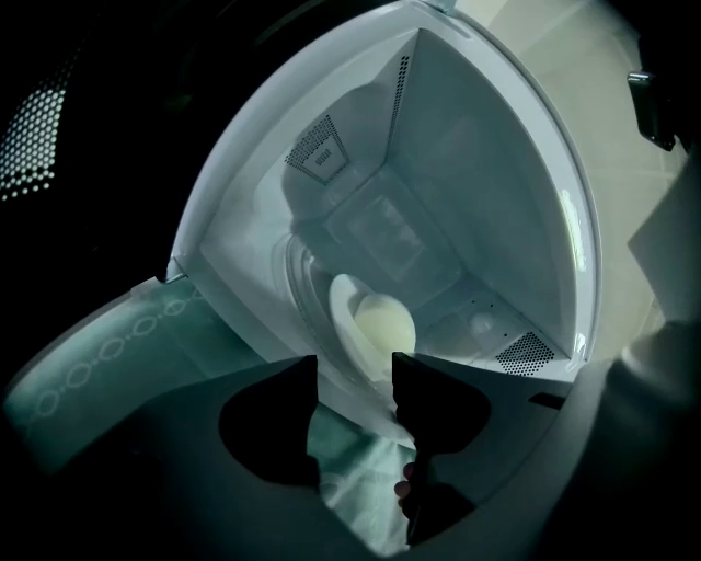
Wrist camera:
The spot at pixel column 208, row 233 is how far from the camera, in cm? 8.0 centimetres
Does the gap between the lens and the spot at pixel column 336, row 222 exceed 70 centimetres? No
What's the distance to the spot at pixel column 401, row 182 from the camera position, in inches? 10.8 inches
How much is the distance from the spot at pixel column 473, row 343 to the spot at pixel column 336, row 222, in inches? 12.1 inches
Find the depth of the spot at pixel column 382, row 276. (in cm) 33.8 centimetres
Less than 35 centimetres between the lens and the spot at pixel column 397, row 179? Yes
